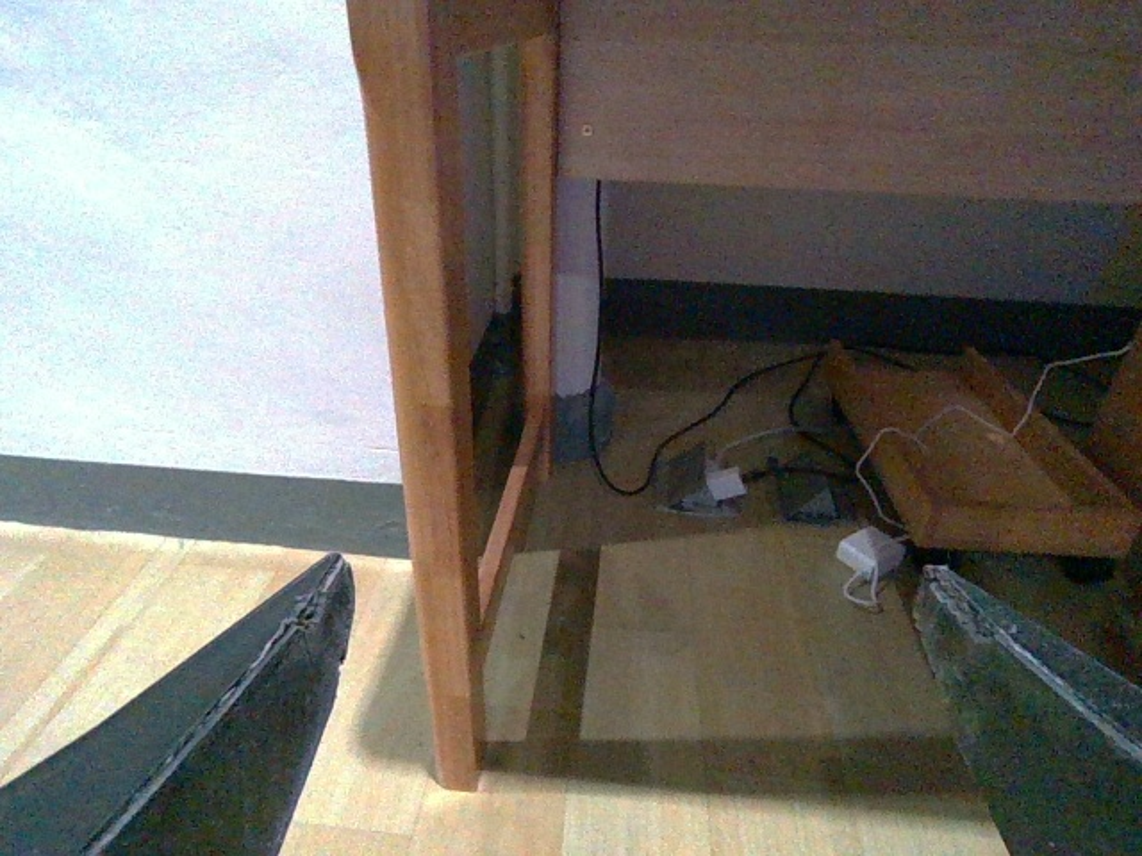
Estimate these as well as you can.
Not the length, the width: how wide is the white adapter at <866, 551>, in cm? 6.5 centimeters
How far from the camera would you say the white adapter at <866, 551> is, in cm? 90.5 centimeters
